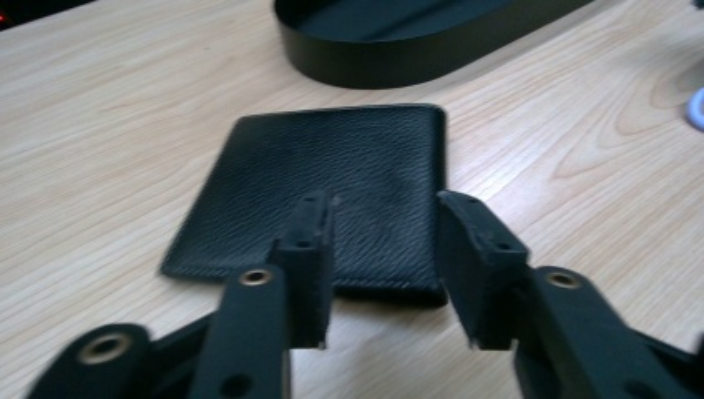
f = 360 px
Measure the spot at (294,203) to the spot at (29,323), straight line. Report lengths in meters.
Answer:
0.120 m.
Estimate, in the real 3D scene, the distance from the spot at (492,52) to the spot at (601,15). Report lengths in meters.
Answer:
0.087 m.
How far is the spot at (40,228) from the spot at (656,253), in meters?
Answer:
0.278 m.
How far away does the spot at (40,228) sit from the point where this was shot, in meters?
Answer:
0.182 m.
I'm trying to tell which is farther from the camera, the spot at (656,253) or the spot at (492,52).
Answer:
The spot at (492,52).
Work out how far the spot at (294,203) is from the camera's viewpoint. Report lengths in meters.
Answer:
0.152 m.
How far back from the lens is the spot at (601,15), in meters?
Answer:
0.246 m.
